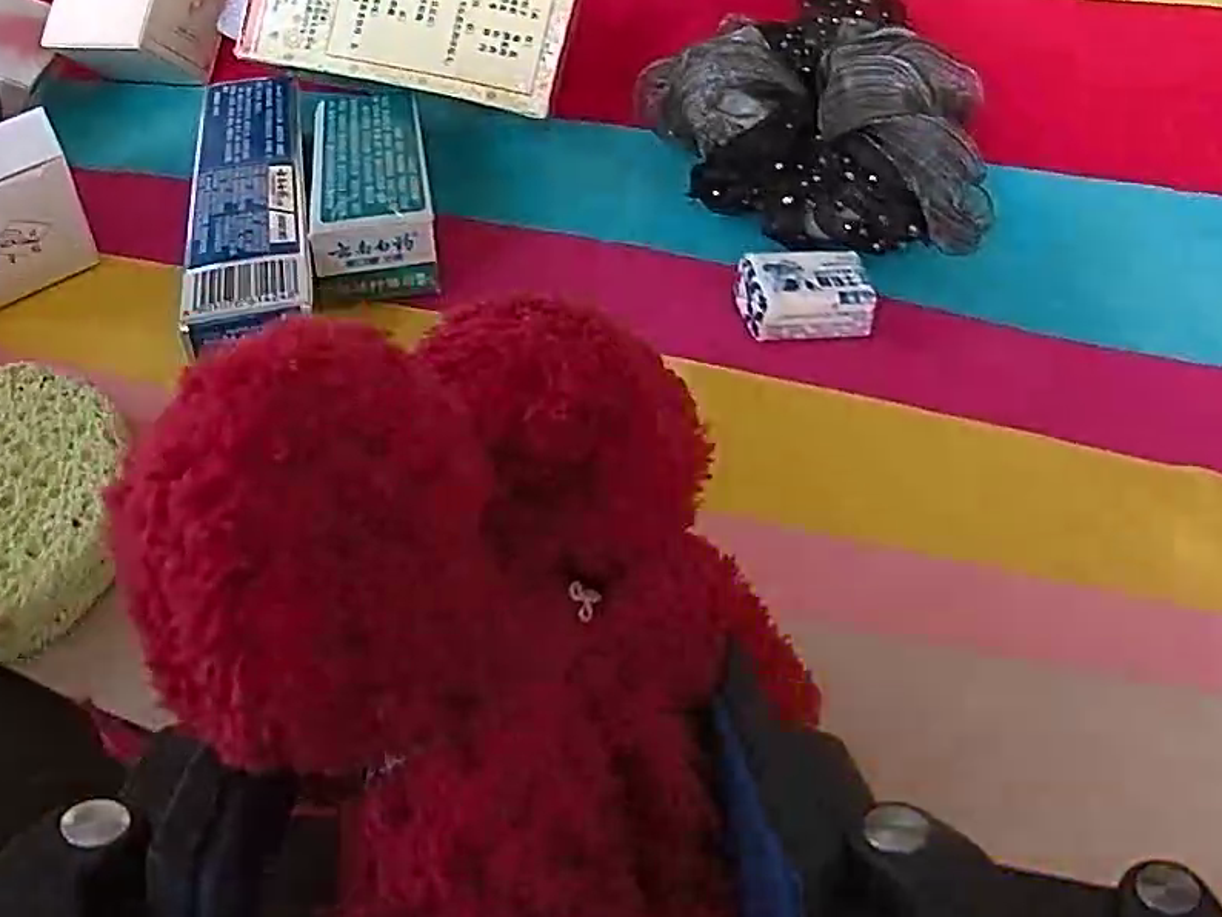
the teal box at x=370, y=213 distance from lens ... 22.2 centimetres
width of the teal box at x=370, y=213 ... 3.0 centimetres
